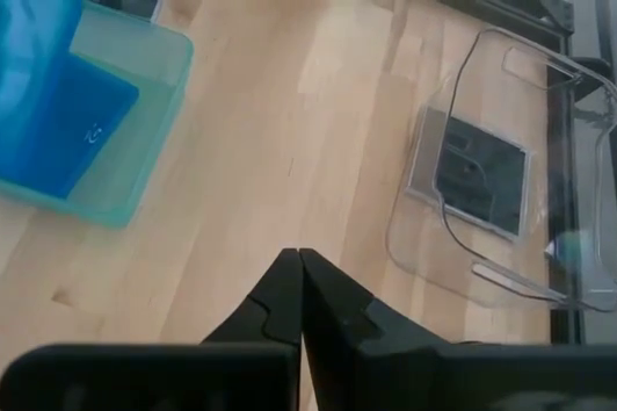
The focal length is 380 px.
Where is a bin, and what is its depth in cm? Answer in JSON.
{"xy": [492, 199], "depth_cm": 43.5}
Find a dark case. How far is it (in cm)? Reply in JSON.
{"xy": [481, 174], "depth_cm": 44.4}
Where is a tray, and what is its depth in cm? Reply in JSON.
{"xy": [138, 151], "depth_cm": 36.6}
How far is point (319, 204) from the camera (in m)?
0.388
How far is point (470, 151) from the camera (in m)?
0.452
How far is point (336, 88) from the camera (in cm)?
44.4
